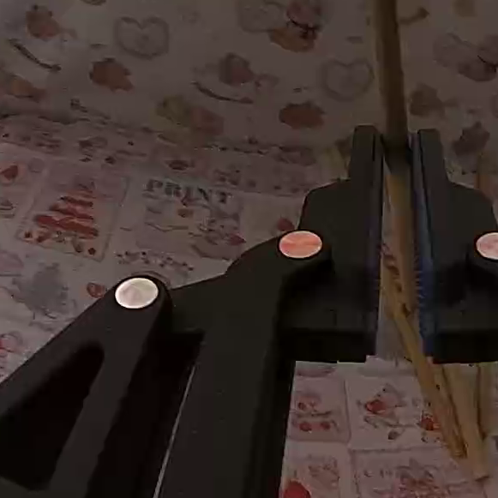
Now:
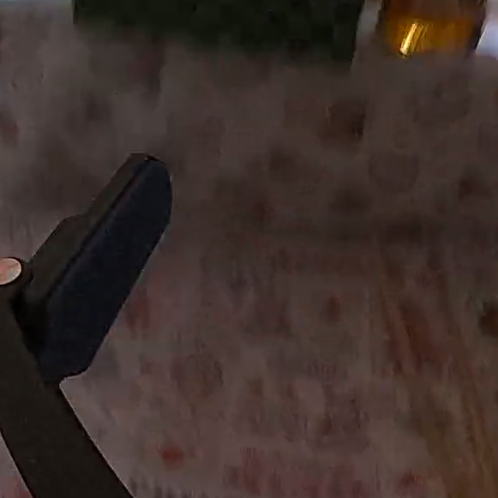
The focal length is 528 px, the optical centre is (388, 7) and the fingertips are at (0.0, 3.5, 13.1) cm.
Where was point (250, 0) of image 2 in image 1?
out of view
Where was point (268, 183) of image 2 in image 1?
[217, 93]
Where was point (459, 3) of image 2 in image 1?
out of view
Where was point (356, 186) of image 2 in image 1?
[307, 96]
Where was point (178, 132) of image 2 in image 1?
[124, 42]
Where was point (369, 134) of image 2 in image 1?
[323, 40]
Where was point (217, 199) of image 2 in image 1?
[163, 110]
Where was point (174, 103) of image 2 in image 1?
[121, 11]
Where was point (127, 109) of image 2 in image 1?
[72, 20]
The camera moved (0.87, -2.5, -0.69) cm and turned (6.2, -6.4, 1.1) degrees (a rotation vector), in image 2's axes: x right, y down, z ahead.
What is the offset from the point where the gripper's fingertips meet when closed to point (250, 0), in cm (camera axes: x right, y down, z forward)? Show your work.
Same point in image 1: out of view, so can't triangulate
Estimated depth ≈ 28.3 cm
Right of the camera ≈ -7.6 cm
Down from the camera ≈ -0.4 cm
From the fingertips = (right, down, depth) − fingertips = (-7.6, -0.4, 28.3) − (0.0, 3.5, 13.1) = (-7.6, -3.9, 15.2) cm
Between the fingers? no
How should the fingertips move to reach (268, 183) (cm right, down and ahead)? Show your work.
Same point in image 1: (217, 93)
Lens distortion: too large to triangulate
Estimated depth ≈ 33.7 cm
Right of the camera ≈ -8.1 cm
Down from the camera ≈ 11.9 cm
From the fingertips = (right, down, depth) − fingertips = (-8.1, 11.9, 33.7) − (0.0, 3.5, 13.1) = (-8.1, 8.4, 20.6) cm
Between the fingers? no
